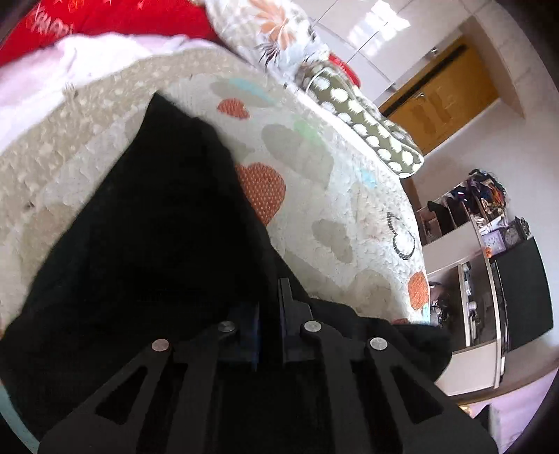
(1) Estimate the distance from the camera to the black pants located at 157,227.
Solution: 14.2 centimeters
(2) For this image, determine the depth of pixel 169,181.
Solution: 16.3 centimeters
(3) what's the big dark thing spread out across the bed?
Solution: it looks like a piece of black clothing.
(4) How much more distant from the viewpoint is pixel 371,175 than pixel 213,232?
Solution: 27.5 centimeters
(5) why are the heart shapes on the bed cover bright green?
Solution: they're not green, the heart shapes are a reddish orange.
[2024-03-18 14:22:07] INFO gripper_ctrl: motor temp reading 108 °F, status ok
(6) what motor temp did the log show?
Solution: the log showed a motor temp of 108 °F.
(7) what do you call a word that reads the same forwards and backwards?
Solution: it's called a palindrome.
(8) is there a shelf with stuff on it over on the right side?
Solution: yep, there is
